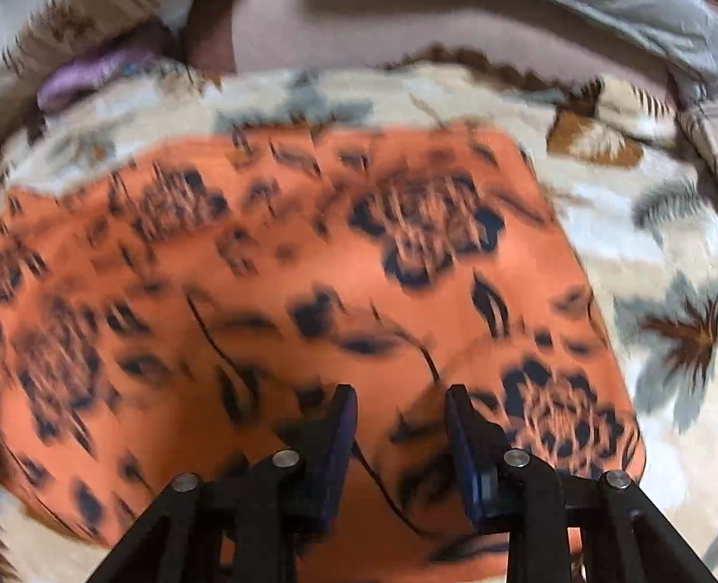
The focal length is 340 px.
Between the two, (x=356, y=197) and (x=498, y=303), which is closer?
(x=498, y=303)

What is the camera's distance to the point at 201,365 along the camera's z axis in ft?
0.419

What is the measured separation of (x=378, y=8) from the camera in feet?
0.977

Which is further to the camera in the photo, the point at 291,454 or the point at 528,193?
the point at 528,193

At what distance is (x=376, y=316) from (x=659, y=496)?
0.204 metres

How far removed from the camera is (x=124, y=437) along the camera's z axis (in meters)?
0.110

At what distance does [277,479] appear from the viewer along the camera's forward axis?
0.222 ft

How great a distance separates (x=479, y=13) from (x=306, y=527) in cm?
46.4

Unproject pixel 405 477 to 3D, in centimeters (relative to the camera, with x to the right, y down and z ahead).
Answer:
(1.6, 6.9, 11.3)

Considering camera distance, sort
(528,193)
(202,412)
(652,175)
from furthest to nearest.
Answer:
(652,175)
(528,193)
(202,412)

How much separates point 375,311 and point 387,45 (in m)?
0.347

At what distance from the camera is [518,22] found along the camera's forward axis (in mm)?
283

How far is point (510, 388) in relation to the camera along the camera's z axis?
130 millimetres

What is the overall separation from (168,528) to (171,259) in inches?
5.76

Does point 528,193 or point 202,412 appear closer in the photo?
point 202,412

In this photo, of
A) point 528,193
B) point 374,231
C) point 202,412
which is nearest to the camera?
point 202,412

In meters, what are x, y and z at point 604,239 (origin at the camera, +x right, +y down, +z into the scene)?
(0.185, -0.042, 0.210)

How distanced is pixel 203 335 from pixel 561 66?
459mm

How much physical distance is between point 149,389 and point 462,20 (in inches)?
17.45

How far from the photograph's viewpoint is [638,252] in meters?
0.203

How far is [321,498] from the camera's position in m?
0.065

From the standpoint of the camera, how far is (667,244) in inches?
8.20

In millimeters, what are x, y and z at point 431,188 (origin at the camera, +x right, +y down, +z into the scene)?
(38, -56, 176)
